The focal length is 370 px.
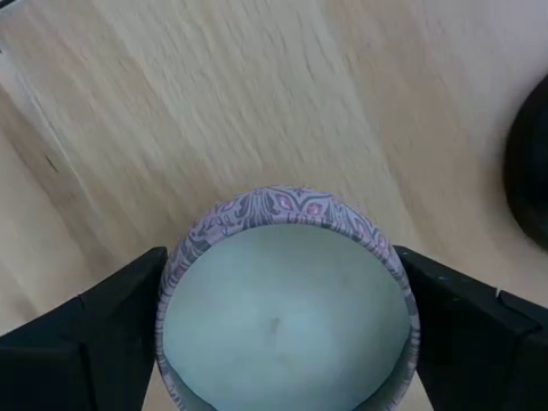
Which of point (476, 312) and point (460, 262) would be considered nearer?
point (476, 312)

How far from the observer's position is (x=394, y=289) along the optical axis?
0.085 meters

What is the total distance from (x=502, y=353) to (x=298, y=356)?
0.044m

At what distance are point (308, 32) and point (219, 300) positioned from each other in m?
0.077

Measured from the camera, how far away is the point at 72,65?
0.332ft

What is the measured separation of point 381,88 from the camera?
0.357 ft

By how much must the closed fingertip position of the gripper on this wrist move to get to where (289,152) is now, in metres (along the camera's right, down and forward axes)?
(0.001, -0.033, 0.001)

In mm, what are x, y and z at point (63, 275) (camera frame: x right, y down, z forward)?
(-94, 31, 158)

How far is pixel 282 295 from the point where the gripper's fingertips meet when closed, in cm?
2.2

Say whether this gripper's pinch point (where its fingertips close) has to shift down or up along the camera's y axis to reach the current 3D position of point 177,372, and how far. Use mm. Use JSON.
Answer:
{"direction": "down", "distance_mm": 22}

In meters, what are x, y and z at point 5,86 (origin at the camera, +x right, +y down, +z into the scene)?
(-0.110, -0.049, 0.142)

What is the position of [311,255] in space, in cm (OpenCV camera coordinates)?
(0.8, 1.1, 8.5)

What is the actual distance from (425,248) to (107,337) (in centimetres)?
9.5

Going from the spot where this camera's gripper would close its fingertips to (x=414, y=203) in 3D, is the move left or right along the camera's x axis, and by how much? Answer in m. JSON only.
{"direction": "right", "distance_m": 0.040}

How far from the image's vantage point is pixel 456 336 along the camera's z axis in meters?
0.077

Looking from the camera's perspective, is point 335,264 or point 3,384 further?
point 335,264

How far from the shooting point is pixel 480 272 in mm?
121

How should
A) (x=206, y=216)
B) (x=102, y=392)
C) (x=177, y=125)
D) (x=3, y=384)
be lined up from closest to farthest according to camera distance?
1. (x=3, y=384)
2. (x=102, y=392)
3. (x=206, y=216)
4. (x=177, y=125)

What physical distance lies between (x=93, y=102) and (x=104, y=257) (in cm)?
7.9

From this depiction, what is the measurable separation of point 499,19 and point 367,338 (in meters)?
0.096

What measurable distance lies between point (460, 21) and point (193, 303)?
106 mm

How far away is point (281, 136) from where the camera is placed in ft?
0.359

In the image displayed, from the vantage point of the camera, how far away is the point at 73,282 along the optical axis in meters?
0.159

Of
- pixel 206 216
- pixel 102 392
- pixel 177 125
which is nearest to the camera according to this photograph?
pixel 102 392

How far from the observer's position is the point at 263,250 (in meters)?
0.084

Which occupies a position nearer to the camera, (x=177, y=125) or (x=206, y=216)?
(x=206, y=216)

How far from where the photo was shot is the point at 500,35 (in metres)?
0.108
